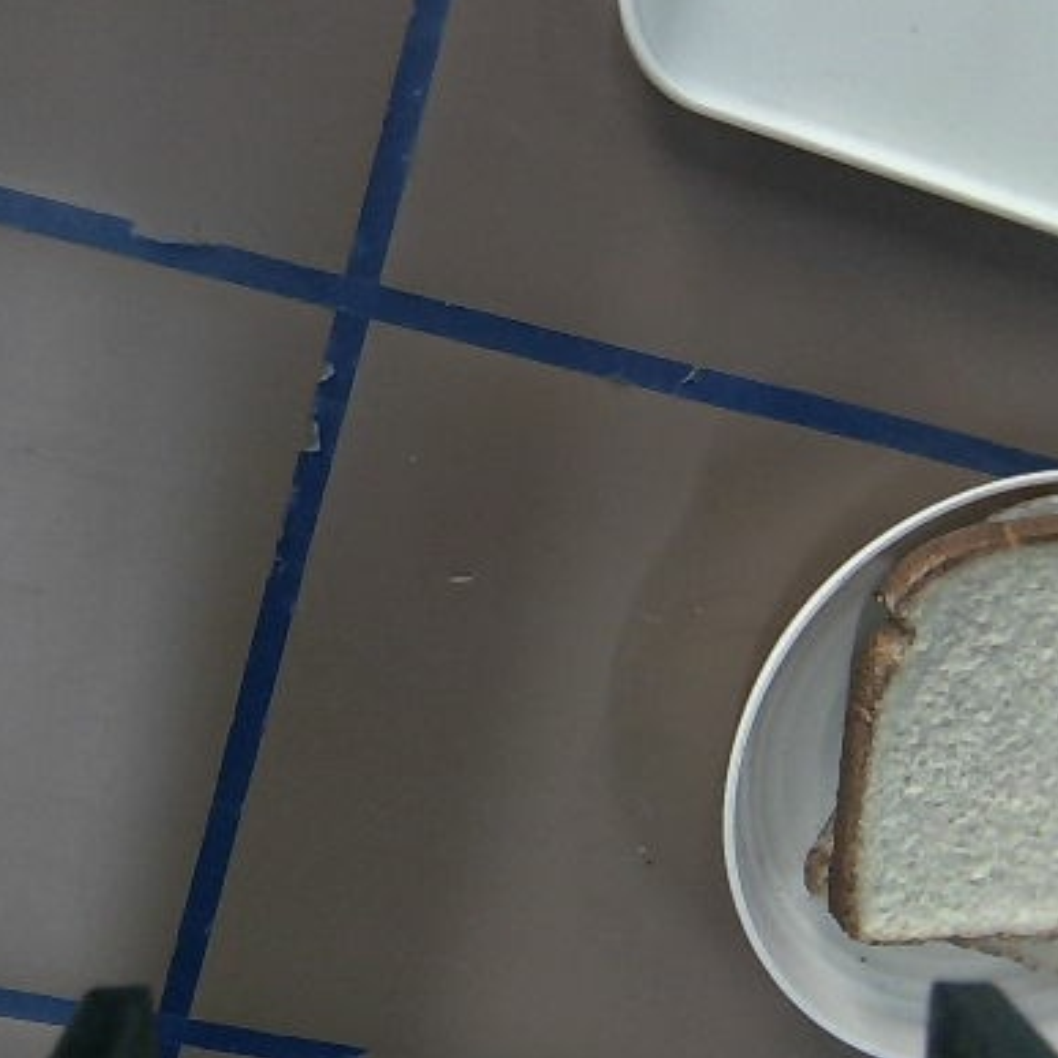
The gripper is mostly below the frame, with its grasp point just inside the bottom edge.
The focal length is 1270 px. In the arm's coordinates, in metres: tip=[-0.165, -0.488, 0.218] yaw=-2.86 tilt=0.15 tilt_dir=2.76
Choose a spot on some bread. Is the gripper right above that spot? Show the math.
Bread: at (1045, 679)
Where the gripper would land: (389, 603)
Error right in the image ~ 0.185 m
Error up in the image ~ -0.021 m
Image right, in the arm's axes = (cos(yaw), sin(yaw)) = (cos(-2.86), sin(-2.86)) = (-0.961, -0.278)
Image up, in the arm's axes = (-sin(yaw), cos(yaw)) = (0.278, -0.961)
Move = error right * image right + error up * image up = 0.185 * (-0.961, -0.278) + (-0.021) * (0.278, -0.961) = (-0.184, -0.031) m
New position = tip + move = (-0.165, -0.488) + (-0.184, -0.031) = (-0.349, -0.519) m
Length of the move = sqrt((-0.184)**2 + (-0.031)**2) = 0.187 m
Lined up (within 0.02 m)? 0.187 >= 0.02, so no
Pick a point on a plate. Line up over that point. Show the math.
Plate: at (865, 993)
Where the gripper would land: (389, 603)
Error right in the image ~ 0.154 m
Error up in the image ~ -0.139 m
Image right, in the arm's axes = (cos(yaw), sin(yaw)) = (cos(-2.86), sin(-2.86)) = (-0.961, -0.278)
Image up, in the arm's axes = (-sin(yaw), cos(yaw)) = (0.278, -0.961)
Move = error right * image right + error up * image up = 0.154 * (-0.961, -0.278) + (-0.139) * (0.278, -0.961) = (-0.187, 0.091) m
New position = tip + move = (-0.165, -0.488) + (-0.187, 0.091) = (-0.352, -0.397) m
Length of the move = sqrt((-0.187)**2 + 0.091**2) = 0.208 m
Lined up before moving (within 0.02 m)? 0.208 >= 0.02, so no
